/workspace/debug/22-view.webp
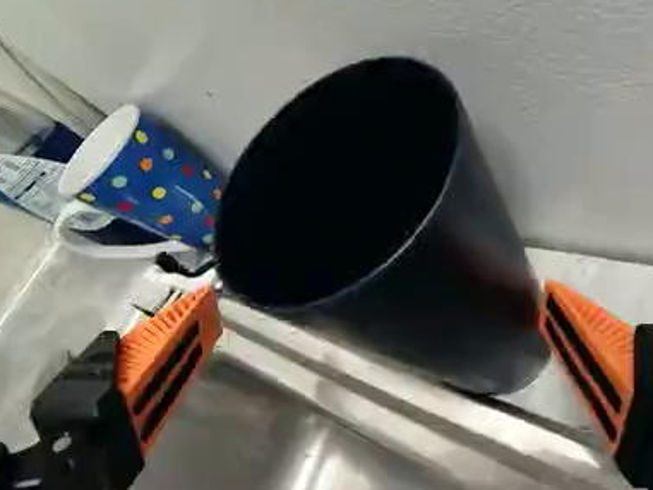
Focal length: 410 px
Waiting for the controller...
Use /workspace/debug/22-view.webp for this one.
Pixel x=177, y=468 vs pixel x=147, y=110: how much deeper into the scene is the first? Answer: About 7.1 cm.
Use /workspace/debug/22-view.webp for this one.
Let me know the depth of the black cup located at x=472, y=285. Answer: About 11.9 cm.
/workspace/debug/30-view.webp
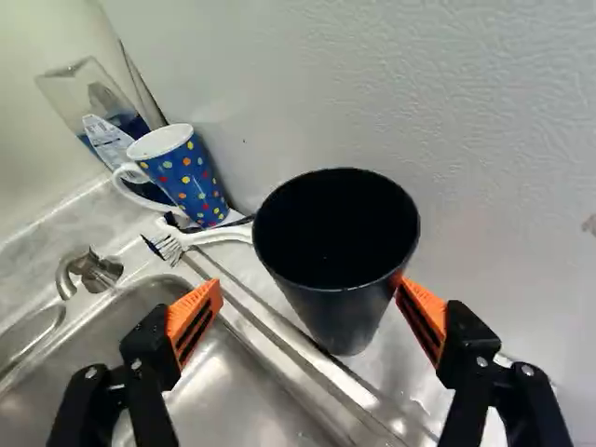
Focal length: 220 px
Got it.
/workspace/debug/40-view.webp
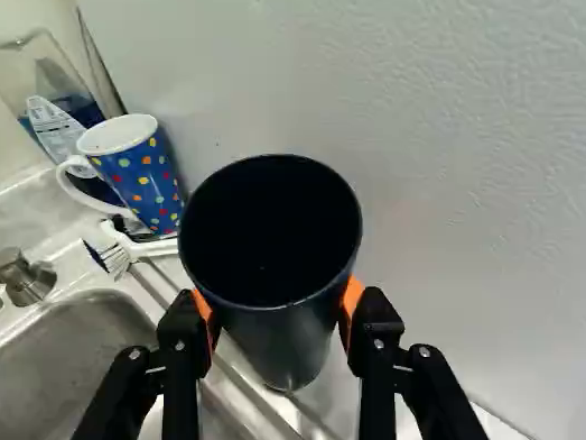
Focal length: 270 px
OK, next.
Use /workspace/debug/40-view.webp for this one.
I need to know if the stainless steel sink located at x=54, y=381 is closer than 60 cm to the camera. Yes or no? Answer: Yes.
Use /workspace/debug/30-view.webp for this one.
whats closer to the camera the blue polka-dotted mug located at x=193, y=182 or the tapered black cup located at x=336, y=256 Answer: The tapered black cup.
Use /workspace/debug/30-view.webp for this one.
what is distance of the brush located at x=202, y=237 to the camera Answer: About 33.2 cm.
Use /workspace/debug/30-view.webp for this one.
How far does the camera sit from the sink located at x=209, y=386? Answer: About 39.9 cm.
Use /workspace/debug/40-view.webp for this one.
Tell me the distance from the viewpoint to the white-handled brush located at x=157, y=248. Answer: About 32.4 cm.
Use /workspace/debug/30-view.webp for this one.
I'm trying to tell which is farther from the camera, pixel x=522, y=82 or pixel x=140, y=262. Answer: Pixel x=140, y=262.
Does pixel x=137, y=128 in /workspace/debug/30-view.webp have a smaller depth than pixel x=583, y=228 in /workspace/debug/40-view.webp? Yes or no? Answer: No.
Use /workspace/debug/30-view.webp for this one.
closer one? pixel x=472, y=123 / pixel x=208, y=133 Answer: Pixel x=472, y=123.
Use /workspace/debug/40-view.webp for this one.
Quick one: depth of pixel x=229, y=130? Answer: About 23.4 cm.
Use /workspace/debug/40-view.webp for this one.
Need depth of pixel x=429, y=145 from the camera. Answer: About 13.4 cm.
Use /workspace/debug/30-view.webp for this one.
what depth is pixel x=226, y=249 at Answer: About 34.0 cm.
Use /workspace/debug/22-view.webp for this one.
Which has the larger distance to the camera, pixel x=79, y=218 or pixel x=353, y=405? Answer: Pixel x=79, y=218.
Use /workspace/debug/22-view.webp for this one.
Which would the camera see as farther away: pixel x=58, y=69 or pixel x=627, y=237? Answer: Pixel x=58, y=69.
